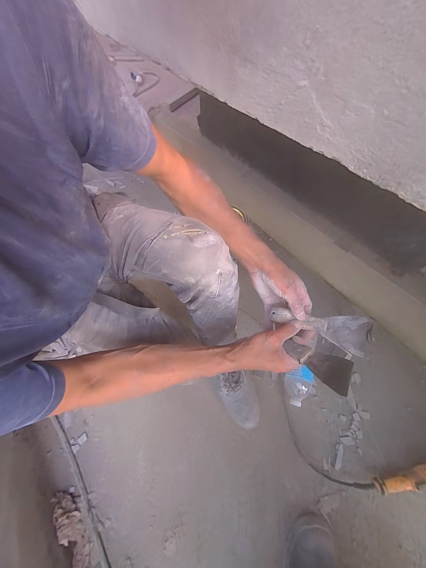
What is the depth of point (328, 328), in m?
0.362
